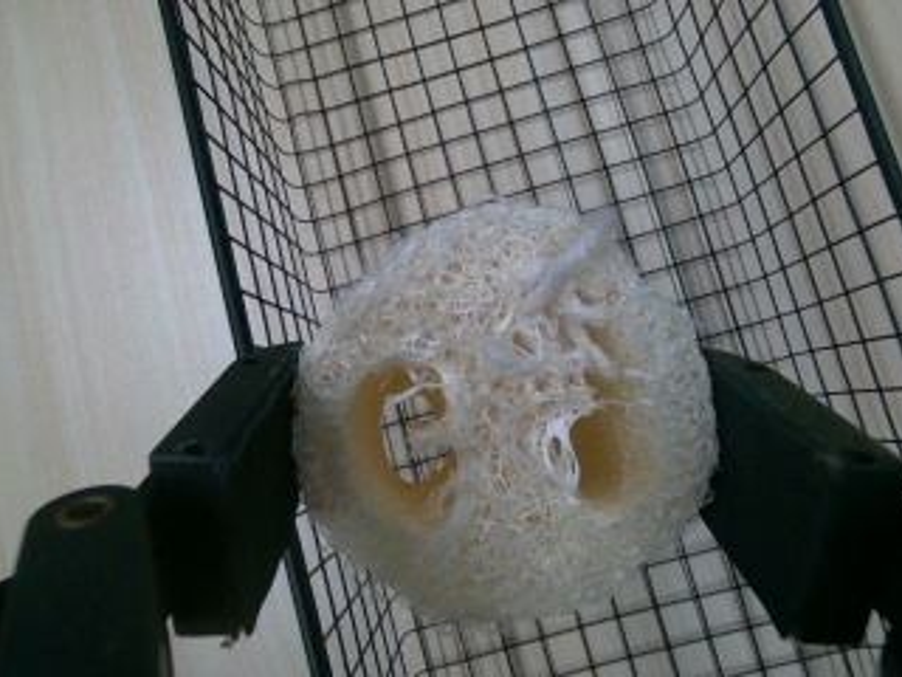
the pale loofah sponge width ... 5.1 centimetres
